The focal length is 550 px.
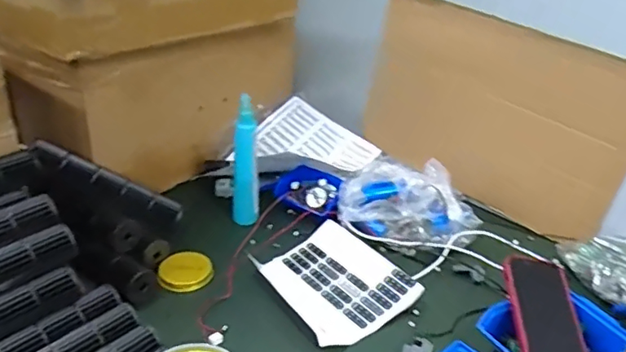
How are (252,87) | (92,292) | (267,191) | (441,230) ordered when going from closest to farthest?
1. (92,292)
2. (441,230)
3. (267,191)
4. (252,87)

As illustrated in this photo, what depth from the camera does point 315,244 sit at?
845 mm

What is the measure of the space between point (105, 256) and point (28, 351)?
0.538 ft

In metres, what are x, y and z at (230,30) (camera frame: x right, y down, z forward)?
(-0.138, -0.243, 0.927)

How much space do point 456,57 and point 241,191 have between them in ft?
1.481

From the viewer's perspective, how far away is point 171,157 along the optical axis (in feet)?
3.224

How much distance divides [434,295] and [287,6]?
1.848ft

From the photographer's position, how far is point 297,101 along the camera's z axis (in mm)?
1152

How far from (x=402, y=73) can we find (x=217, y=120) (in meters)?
0.363

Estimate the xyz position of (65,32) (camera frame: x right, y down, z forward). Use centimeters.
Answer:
(-32.0, -18.6, 71.8)

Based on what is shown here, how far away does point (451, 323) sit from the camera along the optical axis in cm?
71.7

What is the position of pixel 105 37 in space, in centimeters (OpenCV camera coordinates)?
(-28.5, -19.0, 76.2)

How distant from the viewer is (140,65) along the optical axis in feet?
2.735

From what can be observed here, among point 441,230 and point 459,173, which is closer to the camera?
point 441,230

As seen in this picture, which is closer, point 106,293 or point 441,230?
point 106,293

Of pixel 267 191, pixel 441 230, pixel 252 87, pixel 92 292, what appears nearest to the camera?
pixel 92 292

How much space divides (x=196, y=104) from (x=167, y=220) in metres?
0.223

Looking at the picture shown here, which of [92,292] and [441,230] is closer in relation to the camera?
[92,292]

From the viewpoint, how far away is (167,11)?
81.0cm

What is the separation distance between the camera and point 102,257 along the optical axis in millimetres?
726

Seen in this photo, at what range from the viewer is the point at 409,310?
724mm

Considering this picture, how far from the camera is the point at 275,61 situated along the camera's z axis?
1054 mm

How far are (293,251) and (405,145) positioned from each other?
1.231 ft
